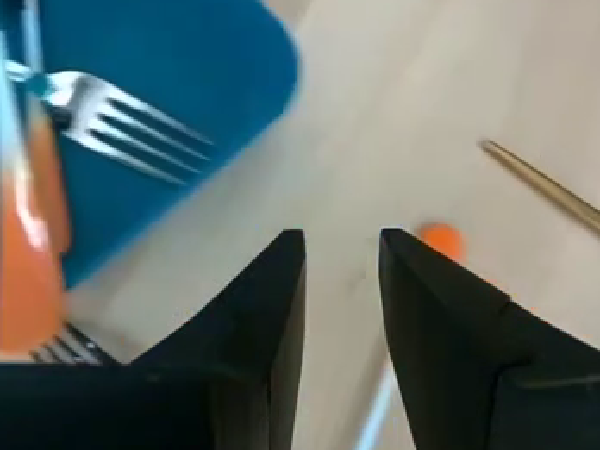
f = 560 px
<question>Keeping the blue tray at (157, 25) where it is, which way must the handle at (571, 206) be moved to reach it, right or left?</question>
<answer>Left</answer>
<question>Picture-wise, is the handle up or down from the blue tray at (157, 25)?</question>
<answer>Down</answer>
